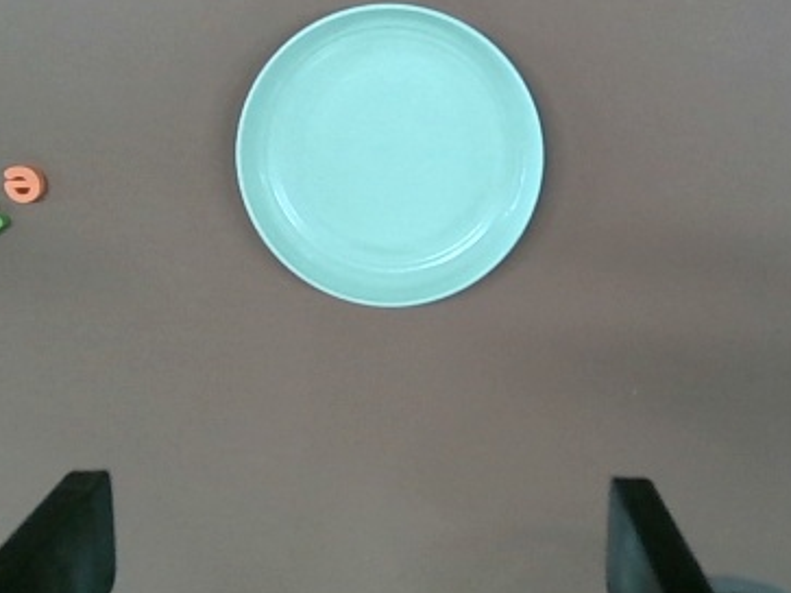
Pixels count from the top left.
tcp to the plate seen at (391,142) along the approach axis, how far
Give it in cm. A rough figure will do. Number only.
41
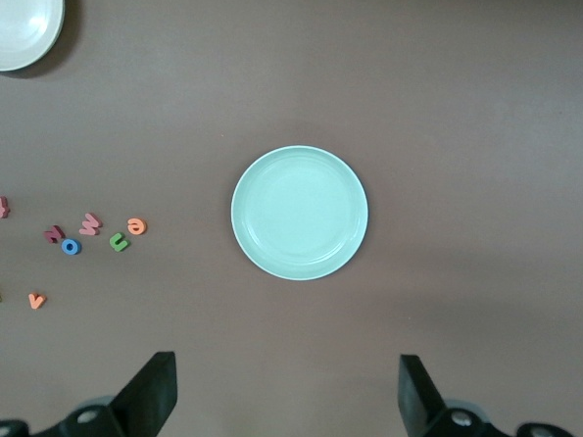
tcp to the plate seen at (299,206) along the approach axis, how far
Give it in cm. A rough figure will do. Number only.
41
